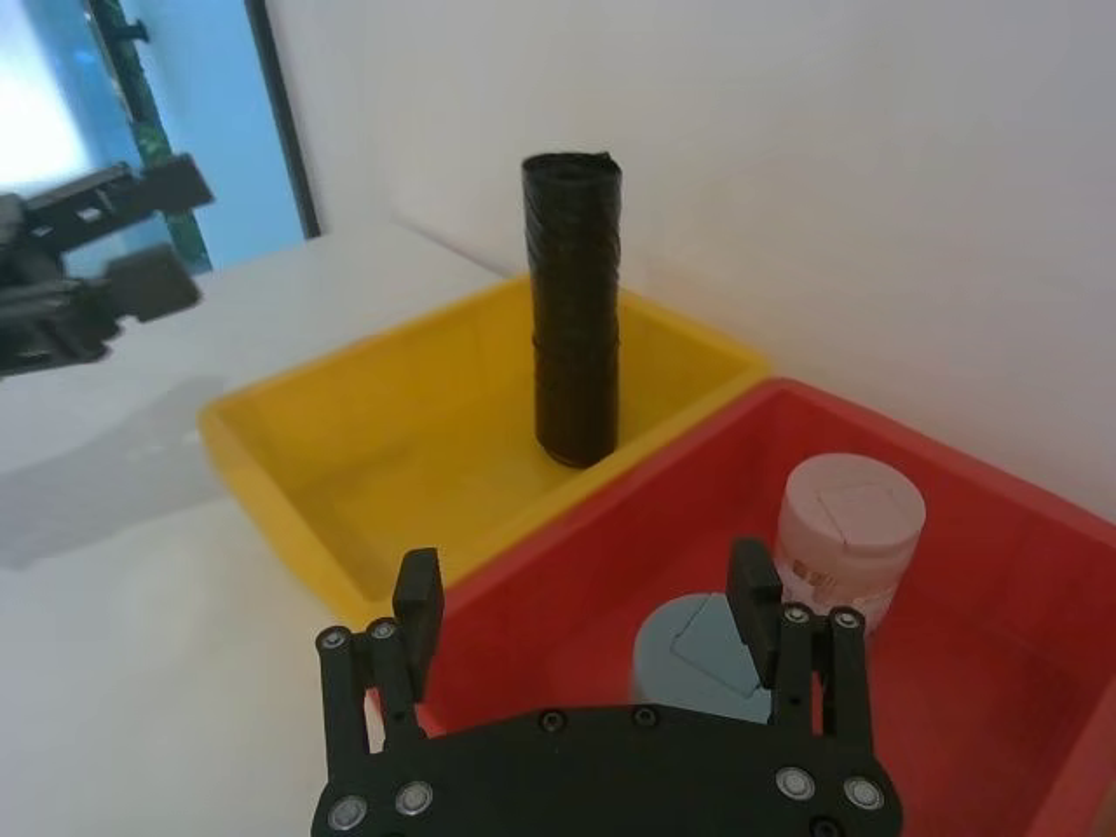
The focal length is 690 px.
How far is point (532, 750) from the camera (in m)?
0.107
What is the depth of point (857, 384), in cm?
37.2
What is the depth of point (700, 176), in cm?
39.5
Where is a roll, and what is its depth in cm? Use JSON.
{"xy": [576, 314], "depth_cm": 32.2}
